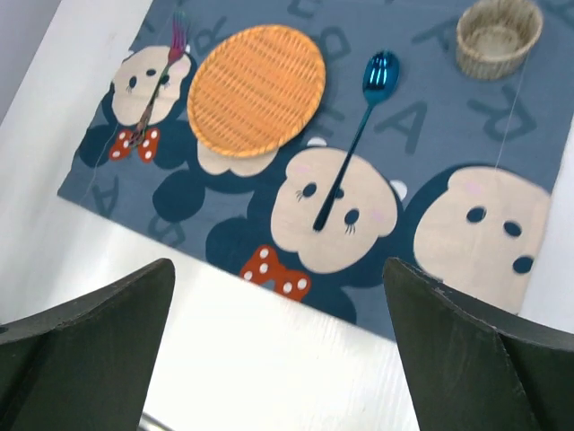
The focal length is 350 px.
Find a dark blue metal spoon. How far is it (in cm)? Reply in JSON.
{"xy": [383, 67], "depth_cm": 37.0}
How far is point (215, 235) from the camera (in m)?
0.409
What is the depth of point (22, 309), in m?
0.478
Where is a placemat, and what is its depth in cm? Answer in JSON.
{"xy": [445, 192], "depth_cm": 34.3}
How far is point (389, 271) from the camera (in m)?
0.145
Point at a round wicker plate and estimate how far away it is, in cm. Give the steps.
Pixel: (256, 92)
Opposite edges: (212, 149), (301, 32)
Apparent size = sqrt((301 - 212)**2 + (149 - 32)**2) = 147 px
Physical size ~ 17.8 cm
Depth = focal length * physical size / apparent size = 350 * 17.8 / 147 = 42.4 cm
